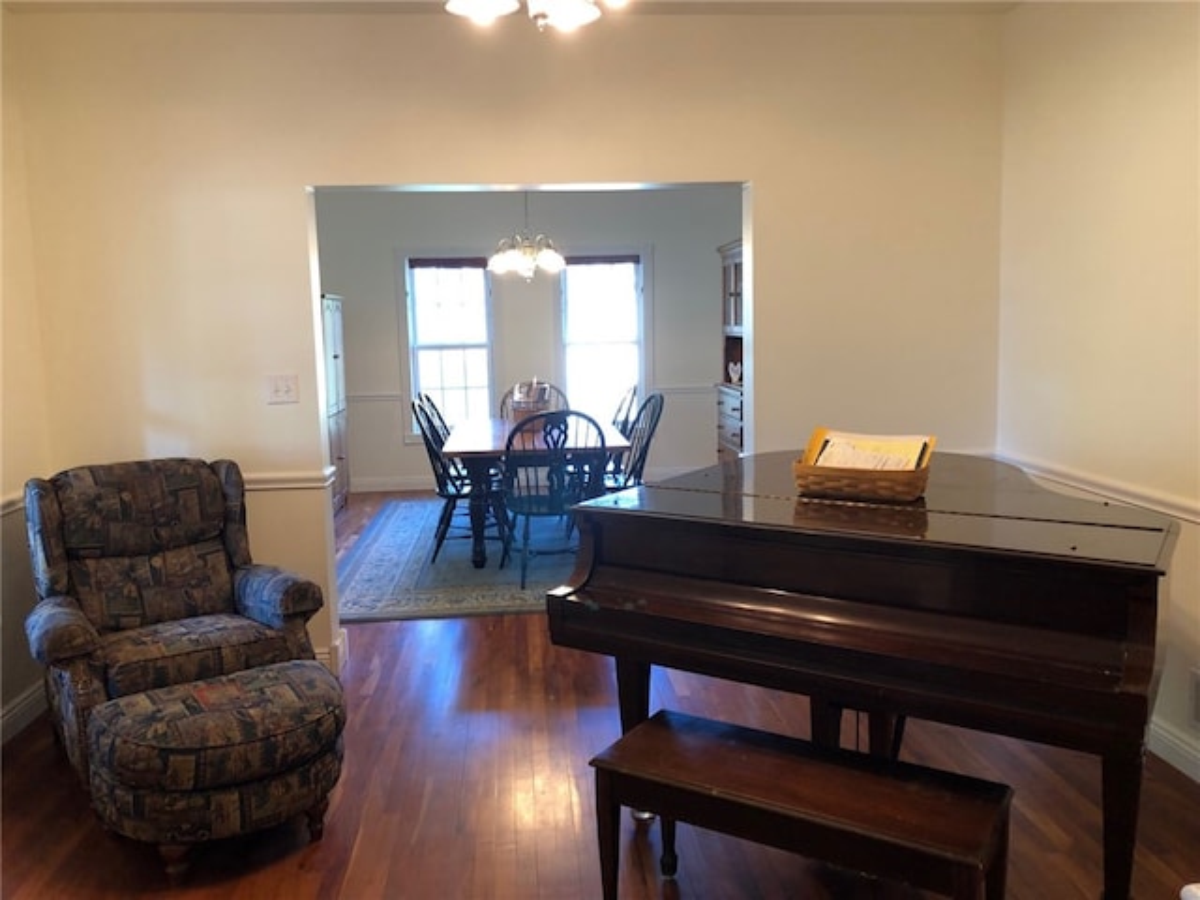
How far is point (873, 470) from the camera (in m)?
2.17
